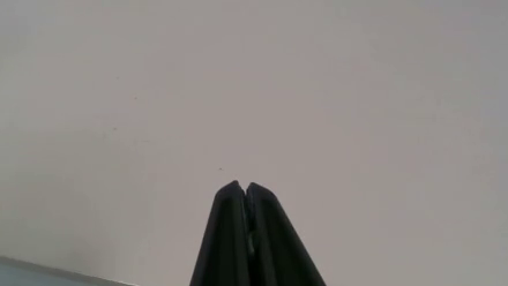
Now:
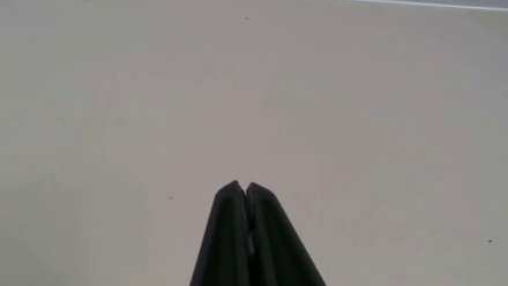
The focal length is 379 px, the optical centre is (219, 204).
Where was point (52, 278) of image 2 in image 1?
[88, 239]
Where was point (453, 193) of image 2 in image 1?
out of view
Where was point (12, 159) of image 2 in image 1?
[53, 114]
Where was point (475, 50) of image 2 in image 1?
out of view
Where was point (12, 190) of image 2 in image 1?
[52, 146]
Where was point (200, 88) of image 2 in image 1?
[249, 49]
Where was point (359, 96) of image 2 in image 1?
[425, 67]
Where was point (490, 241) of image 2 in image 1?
out of view
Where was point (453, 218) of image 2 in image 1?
out of view
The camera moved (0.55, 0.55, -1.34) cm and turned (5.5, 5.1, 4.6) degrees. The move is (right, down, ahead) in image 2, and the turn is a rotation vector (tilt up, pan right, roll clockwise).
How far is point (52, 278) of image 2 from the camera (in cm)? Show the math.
Same point in image 1: (88, 239)
Lens distortion: small
Without the rotation = (88, 239) rotated by (-5.5, -5.1, -4.6) degrees = (52, 290)
Shift in y = 290 - 278 = 12 px
Pixels from centre = 290 - 204 = 86 px
Depth = (focal length * move down - pixels from centre * move ahead) / shift = (379 * 0.55 - 86 * (-1.34)) / 12 = (208.45 - (-115.24)) / 12 = 323.69 / 12 = 27.0 cm
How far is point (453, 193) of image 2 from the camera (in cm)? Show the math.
Same point in image 1: out of view, so can't triangulate
Estimated depth ≈ 33.6 cm
